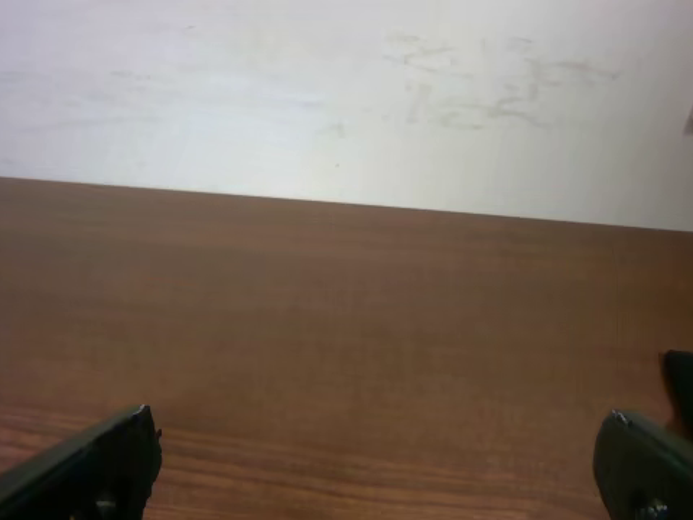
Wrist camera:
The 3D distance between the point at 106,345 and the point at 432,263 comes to thirty-one centimetres.
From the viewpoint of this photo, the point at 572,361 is thirty-seven centimetres away.
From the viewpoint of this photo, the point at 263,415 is thirty-two centimetres away.
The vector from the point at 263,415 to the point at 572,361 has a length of twenty-four centimetres.
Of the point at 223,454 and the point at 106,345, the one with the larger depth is the point at 106,345.
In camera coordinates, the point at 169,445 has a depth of thirty centimetres.
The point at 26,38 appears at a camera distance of fifty-nine centimetres.
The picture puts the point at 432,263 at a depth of fifty centimetres.
